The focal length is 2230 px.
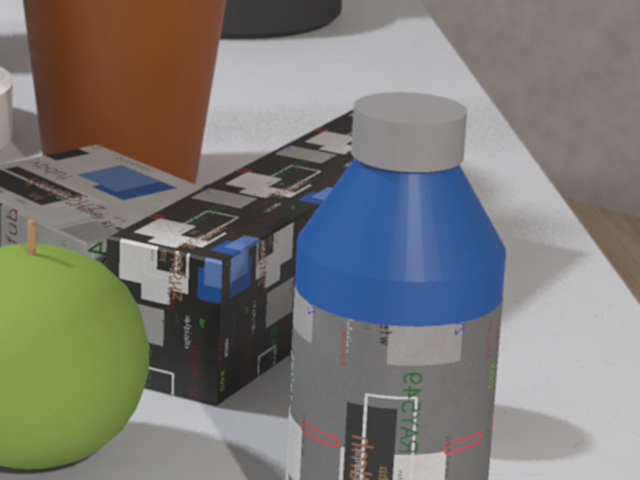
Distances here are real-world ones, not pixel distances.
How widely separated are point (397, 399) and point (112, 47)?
317 millimetres

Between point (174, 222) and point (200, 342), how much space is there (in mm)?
44

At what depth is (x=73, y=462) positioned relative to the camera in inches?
26.21

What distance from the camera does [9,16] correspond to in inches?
46.14

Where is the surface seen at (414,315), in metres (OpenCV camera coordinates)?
(0.024, 0.020, 0.578)

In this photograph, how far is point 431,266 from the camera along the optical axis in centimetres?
57.6

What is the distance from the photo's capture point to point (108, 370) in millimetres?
635

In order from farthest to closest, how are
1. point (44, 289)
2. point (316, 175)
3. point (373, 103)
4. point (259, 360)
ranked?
1. point (316, 175)
2. point (259, 360)
3. point (44, 289)
4. point (373, 103)

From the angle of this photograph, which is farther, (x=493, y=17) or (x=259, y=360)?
(x=493, y=17)

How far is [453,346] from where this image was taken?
0.584 m

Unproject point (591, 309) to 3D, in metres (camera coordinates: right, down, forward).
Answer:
(0.098, 0.025, 0.807)

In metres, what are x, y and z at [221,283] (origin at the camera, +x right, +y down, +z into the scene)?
(-0.031, 0.014, 0.694)

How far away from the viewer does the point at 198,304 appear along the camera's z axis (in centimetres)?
70.0

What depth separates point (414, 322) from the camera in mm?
579

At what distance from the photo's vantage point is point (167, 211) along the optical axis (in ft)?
2.411

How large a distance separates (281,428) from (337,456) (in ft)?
0.333

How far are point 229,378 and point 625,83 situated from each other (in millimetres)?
2913

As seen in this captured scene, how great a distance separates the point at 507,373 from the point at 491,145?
0.262 meters

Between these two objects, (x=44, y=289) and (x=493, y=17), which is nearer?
(x=44, y=289)

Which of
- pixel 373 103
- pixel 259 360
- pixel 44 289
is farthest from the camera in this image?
pixel 259 360

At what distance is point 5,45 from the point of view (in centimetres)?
111.6

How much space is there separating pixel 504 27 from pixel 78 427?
309.8 centimetres
